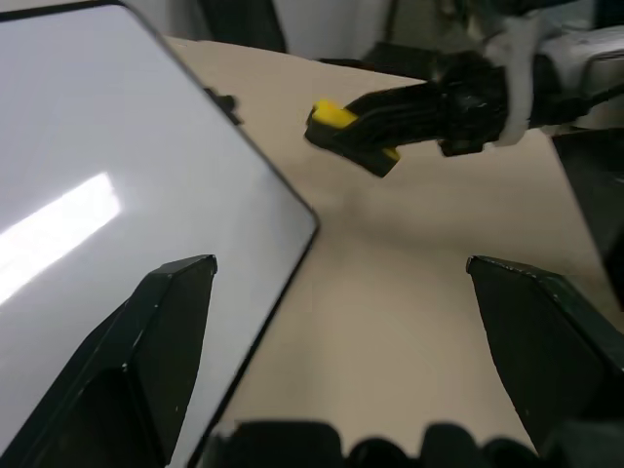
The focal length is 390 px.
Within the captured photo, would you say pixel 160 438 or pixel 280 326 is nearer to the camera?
pixel 160 438

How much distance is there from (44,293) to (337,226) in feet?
0.650

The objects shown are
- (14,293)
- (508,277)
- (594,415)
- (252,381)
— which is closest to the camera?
(594,415)

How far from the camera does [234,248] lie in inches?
8.71

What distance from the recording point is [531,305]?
0.076 meters

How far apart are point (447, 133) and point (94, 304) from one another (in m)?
0.213

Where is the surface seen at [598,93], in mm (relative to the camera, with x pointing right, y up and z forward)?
(165, 82, 219)

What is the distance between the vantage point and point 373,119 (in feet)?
0.787

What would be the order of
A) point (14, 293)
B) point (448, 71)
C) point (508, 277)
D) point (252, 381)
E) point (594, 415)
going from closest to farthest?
point (594, 415), point (508, 277), point (14, 293), point (252, 381), point (448, 71)

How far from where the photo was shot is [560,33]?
220mm

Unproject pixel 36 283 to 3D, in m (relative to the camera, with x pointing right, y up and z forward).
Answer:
(-0.104, -0.018, 0.143)

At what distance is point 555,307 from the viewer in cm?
6.9

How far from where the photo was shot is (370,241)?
11.43 inches

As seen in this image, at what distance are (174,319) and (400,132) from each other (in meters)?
0.203

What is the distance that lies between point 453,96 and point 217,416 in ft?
0.711

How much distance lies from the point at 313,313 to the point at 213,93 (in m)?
0.165

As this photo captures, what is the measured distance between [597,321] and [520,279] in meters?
0.017

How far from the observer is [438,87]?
235 mm

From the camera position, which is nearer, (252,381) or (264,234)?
(252,381)

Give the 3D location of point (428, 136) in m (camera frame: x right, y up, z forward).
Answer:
(0.074, 0.063, 0.245)

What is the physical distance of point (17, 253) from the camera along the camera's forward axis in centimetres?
14.3

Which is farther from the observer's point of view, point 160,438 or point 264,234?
point 264,234

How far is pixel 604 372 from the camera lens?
60 millimetres
